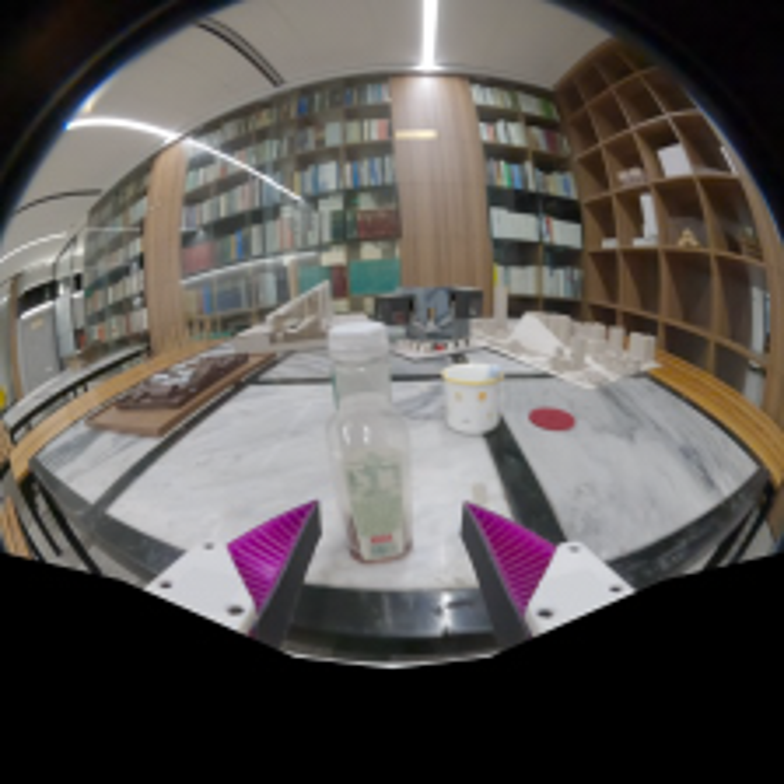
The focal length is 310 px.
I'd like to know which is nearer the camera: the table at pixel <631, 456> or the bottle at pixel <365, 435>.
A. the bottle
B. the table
A.
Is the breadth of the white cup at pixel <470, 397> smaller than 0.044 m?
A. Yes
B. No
B.
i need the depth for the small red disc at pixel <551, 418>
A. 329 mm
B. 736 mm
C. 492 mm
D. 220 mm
C.
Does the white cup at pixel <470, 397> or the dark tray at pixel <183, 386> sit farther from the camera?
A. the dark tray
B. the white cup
A.
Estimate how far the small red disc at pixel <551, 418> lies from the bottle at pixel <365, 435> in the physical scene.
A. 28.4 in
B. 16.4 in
B.
